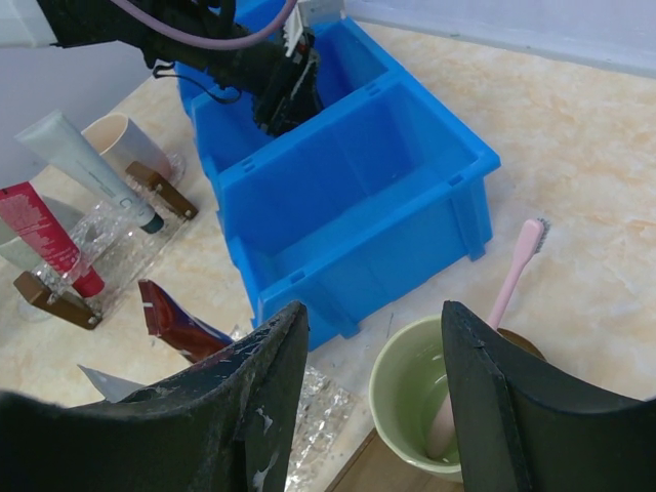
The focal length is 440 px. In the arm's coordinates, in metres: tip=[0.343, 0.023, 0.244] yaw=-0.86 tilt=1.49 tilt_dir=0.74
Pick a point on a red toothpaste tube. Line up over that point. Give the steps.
Red toothpaste tube: at (185, 332)
Spot straight below the gripper: (467, 448)
Offset right in the picture ~ -0.144 m
Offset up in the picture ~ 0.042 m
Picture right, in the arm's axes = (cos(yaw), sin(yaw)) = (cos(-0.86), sin(-0.86)) = (0.652, -0.758)
Picture up, in the arm's axes = (-sin(yaw), cos(yaw)) = (0.758, 0.652)
Move = offset right * picture right + offset up * picture up = -0.144 * (0.652, -0.758) + 0.042 * (0.758, 0.652) = (-0.062, 0.137) m
Target = tip + move = (0.343, 0.023) + (-0.062, 0.137) = (0.281, 0.160) m
Distance to move = sqrt((-0.062)**2 + 0.137**2) = 0.150 m
Lined up before the move (within 0.02 m)? 0.150 >= 0.02, so no
